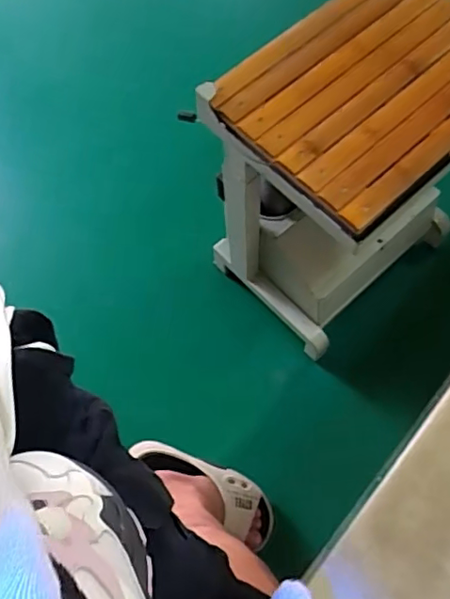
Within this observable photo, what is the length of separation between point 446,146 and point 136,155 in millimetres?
1418

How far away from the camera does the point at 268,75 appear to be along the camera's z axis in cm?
74.5

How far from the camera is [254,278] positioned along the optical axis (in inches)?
42.53

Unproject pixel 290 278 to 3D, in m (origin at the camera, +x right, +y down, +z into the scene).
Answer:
(0.114, -0.037, 0.992)

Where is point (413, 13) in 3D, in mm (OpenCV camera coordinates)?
(264, -400, 785)

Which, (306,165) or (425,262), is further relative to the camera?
(425,262)

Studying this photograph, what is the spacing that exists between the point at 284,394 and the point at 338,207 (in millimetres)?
460

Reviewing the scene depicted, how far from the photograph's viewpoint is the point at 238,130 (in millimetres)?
721

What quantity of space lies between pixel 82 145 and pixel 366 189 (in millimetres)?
1484

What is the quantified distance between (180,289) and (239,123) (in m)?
0.772

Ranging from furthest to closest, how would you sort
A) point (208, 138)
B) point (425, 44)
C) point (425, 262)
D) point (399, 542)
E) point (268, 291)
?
point (208, 138) > point (425, 262) > point (268, 291) > point (425, 44) > point (399, 542)

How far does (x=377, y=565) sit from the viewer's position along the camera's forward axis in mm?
276

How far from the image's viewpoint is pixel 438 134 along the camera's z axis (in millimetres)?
702

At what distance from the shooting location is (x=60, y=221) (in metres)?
1.941

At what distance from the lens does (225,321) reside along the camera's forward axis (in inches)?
50.94

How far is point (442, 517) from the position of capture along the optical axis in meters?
0.283

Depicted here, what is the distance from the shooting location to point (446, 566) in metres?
0.273

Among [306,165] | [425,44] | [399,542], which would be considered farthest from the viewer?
[425,44]

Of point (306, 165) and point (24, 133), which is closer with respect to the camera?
point (306, 165)

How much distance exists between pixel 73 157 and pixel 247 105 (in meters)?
1.340

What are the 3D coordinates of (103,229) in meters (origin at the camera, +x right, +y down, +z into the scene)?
(-0.407, -0.234, 1.923)

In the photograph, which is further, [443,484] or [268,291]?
[268,291]

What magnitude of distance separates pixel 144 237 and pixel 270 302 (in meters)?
0.895
